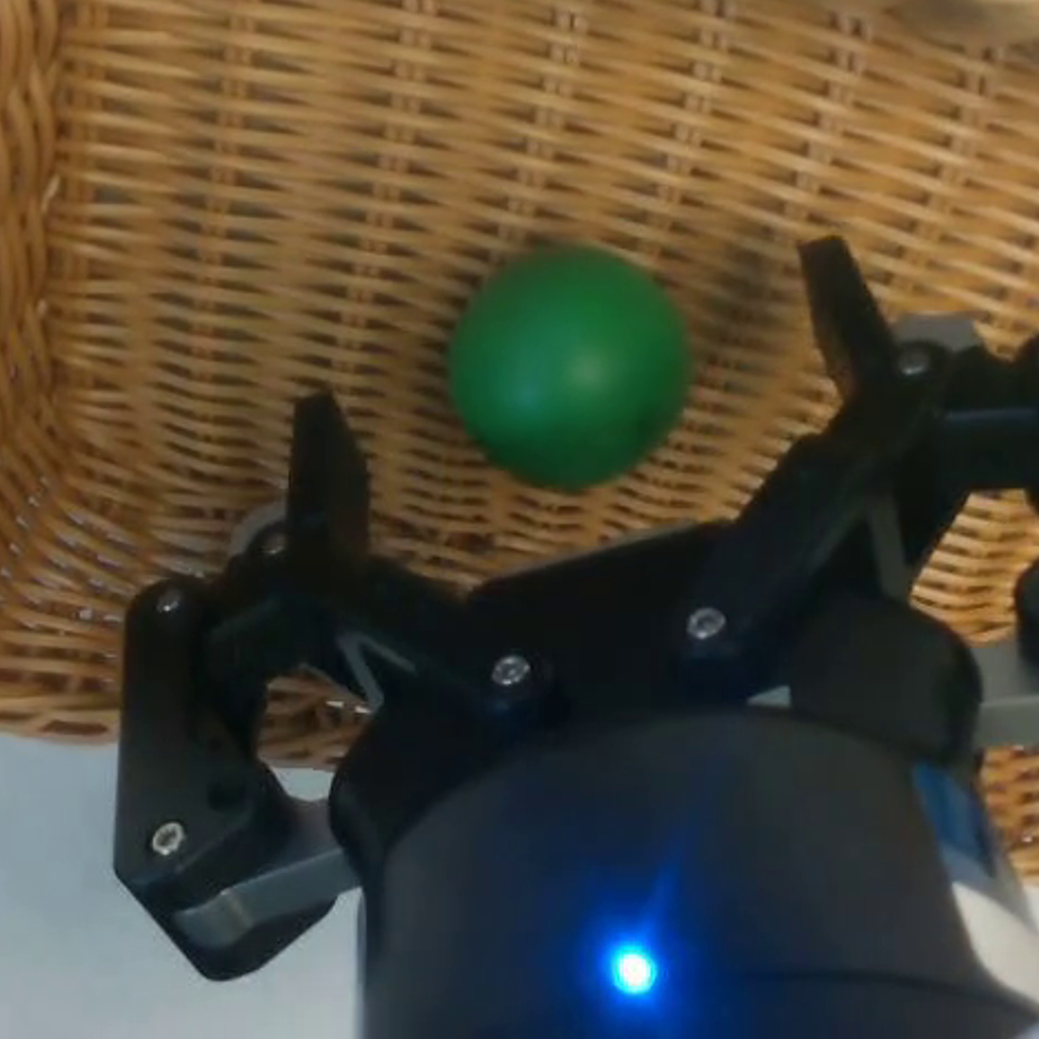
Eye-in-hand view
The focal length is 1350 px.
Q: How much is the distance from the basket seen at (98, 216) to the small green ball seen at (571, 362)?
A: 9.1cm
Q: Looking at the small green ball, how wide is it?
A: 4.1cm
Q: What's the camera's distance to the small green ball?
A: 22.9cm
